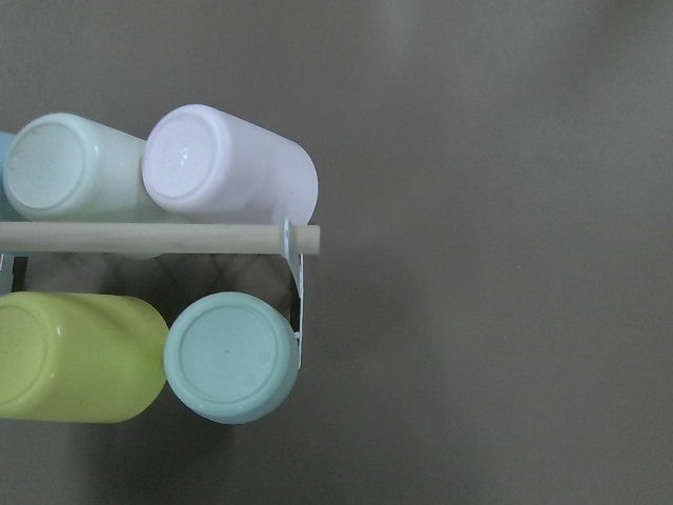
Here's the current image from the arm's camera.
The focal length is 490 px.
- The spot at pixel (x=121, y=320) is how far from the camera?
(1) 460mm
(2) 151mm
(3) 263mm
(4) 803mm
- 3
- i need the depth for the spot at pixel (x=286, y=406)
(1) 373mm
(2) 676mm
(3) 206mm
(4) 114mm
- 1
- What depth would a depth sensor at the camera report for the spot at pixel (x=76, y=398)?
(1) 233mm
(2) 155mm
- 1
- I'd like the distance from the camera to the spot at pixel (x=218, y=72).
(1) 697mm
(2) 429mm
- 2
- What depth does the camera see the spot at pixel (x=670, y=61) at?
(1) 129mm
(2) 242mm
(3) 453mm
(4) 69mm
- 3
